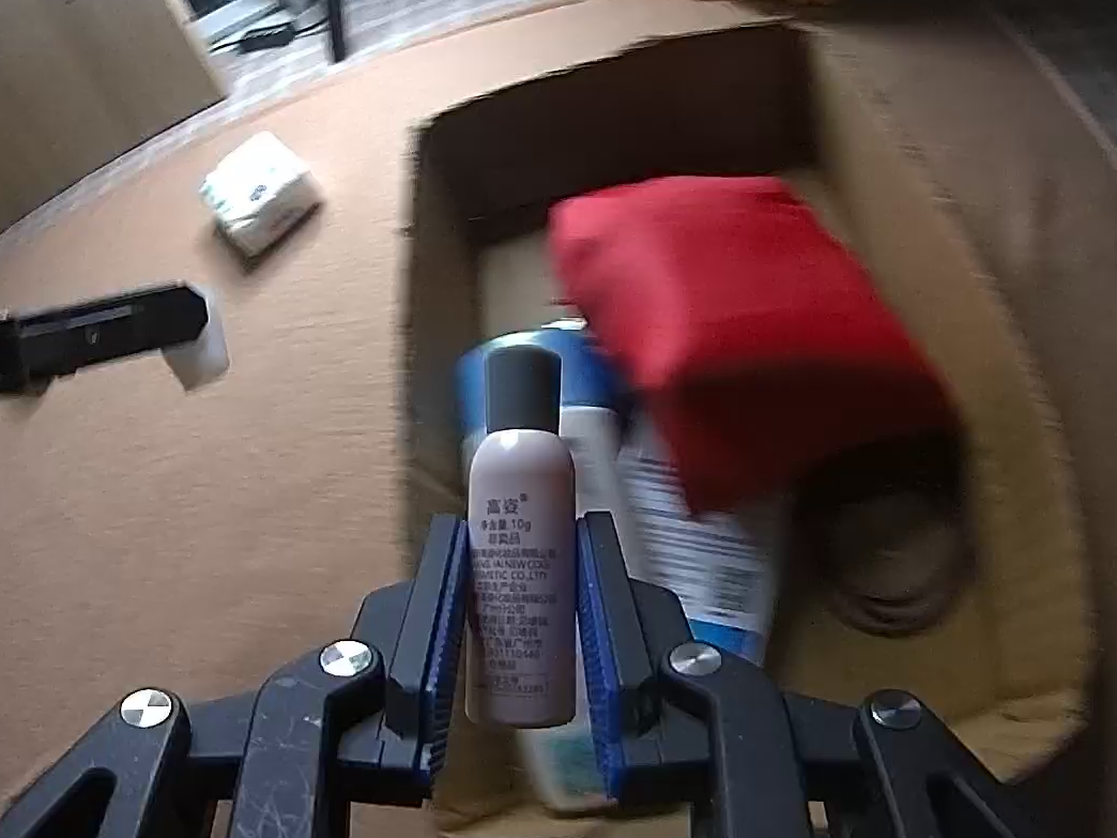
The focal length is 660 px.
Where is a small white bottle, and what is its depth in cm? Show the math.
Position in the image: (524, 468)
Edge pixels: (470, 536), (575, 536)
Apparent span = 575 - 470 = 105 px
Real span ≈ 1.7 cm
Distance from the camera = focal length × real span / apparent span = 660 × 1.7 / 105 = 10.7 cm
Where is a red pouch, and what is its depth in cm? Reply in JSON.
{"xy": [750, 332], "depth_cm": 16.9}
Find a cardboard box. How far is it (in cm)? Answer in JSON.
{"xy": [744, 101], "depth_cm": 25.2}
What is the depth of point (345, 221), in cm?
33.9
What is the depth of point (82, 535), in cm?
29.7
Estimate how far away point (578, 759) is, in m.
0.151
